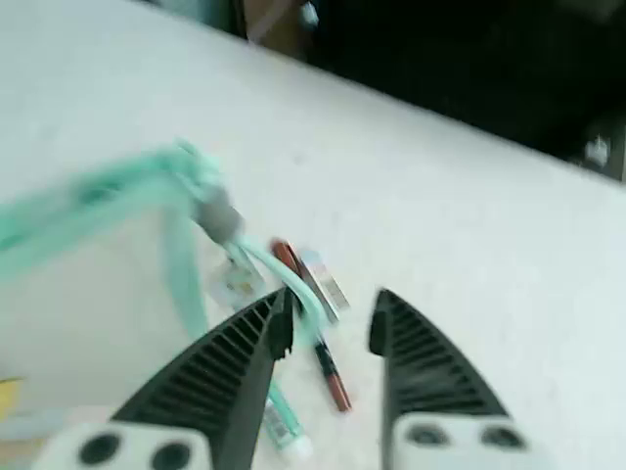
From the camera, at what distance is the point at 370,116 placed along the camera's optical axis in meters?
0.483

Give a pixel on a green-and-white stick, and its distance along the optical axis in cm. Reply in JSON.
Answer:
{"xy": [286, 431], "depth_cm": 28.7}

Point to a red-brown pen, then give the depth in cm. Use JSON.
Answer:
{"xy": [331, 377], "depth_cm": 31.1}

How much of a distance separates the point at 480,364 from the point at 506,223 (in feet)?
0.478

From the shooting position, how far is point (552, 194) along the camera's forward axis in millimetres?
445

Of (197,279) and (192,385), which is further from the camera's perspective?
(197,279)

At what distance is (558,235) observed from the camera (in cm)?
41.7

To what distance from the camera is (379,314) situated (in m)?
0.122

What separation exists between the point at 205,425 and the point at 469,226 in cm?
36.9

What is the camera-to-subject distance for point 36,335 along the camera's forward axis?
0.317 metres

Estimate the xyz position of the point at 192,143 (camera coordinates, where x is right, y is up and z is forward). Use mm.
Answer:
(-128, 90, 434)

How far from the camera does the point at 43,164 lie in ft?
1.310

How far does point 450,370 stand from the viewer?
9.6 cm

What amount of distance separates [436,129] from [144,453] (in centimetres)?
46.4

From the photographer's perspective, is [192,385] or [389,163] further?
[389,163]

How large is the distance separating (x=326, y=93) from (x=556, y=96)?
25.9cm

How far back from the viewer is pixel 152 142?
1.406ft

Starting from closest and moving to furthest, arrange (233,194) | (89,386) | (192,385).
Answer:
(192,385) < (89,386) < (233,194)

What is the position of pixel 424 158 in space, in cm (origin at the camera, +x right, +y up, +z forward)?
(10.6, 8.0, 45.6)
